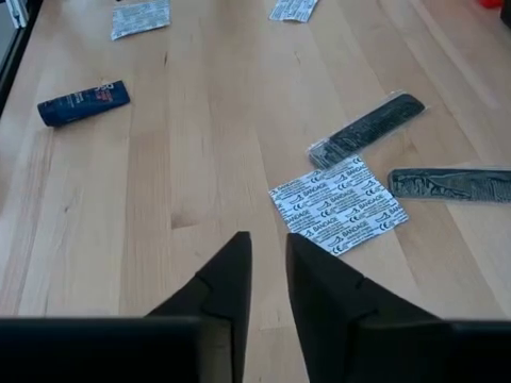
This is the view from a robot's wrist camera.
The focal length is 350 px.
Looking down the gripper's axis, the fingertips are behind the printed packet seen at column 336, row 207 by 179 mm.
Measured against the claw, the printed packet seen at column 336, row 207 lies right.
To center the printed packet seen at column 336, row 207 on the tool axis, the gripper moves 74 mm to the right and 64 mm down.
